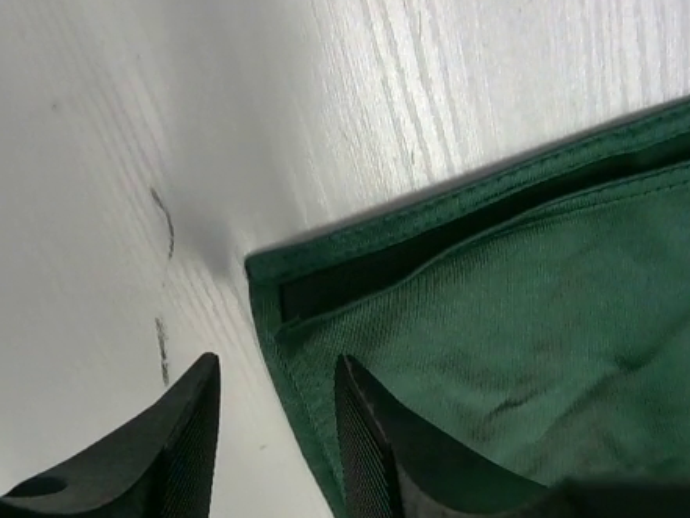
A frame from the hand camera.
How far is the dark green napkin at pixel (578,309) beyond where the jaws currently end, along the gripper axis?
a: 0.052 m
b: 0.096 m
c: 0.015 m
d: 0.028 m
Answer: d
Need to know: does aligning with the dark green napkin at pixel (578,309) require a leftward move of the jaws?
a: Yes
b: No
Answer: b
